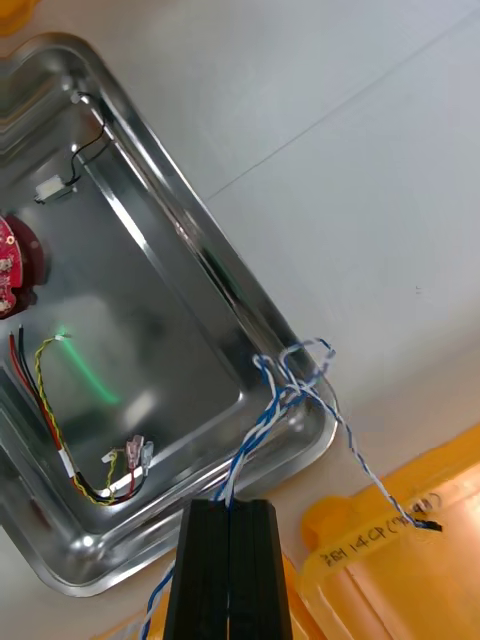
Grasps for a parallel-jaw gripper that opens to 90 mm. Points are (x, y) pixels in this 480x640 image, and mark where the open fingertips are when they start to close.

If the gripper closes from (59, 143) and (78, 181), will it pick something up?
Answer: No

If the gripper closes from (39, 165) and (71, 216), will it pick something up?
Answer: Yes

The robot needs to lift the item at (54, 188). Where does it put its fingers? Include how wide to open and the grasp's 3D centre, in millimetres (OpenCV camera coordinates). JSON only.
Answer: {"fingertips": [[42, 174], [61, 211]], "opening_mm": 33, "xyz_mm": [-137, -97, 300]}

